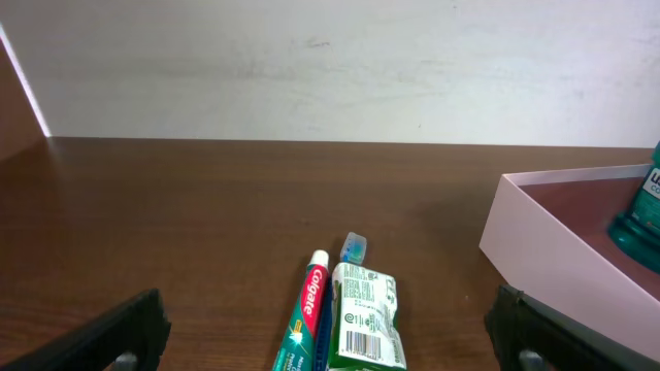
If a sideways scanning beam hits the blue Listerine bottle @ column 635, row 226 after the tube @ column 301, row 335, is it travelling toward the right or left?
1. right
2. left
1. right
To centre the box @ column 553, row 253 in the photo, should the camera be panned left or right?
1. right
2. left
1. right
If this photo were rotated 180 degrees, would the tube @ column 301, row 335 end up to the left or right of the blue Listerine bottle @ column 635, row 226?
1. right
2. left
1. right
Suppose a robot must pull the box @ column 553, row 253, not push it, so it lines up with the image centre. Which side of the box @ column 553, row 253 should the gripper hold, right or left?
1. left
2. right
1. left
